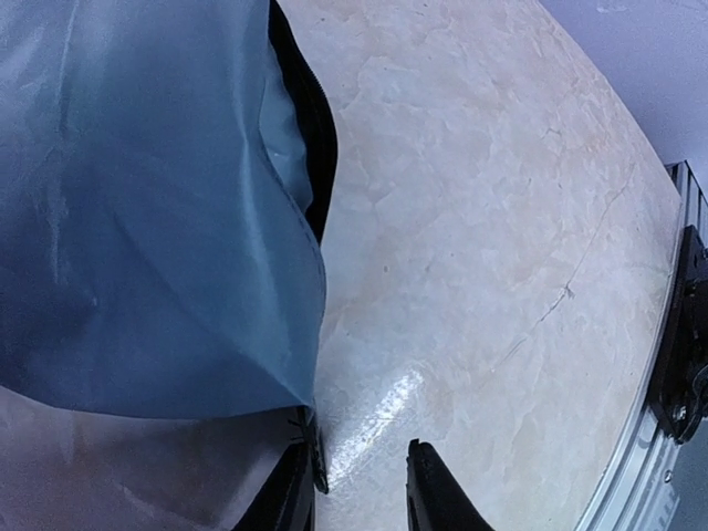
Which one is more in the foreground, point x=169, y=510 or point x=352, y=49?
Point x=169, y=510.
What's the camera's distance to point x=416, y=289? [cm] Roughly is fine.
15 cm.
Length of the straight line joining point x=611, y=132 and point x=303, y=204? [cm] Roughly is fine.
27 cm.
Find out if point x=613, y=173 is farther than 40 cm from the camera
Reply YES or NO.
NO.
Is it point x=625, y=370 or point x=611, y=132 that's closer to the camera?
Point x=625, y=370.
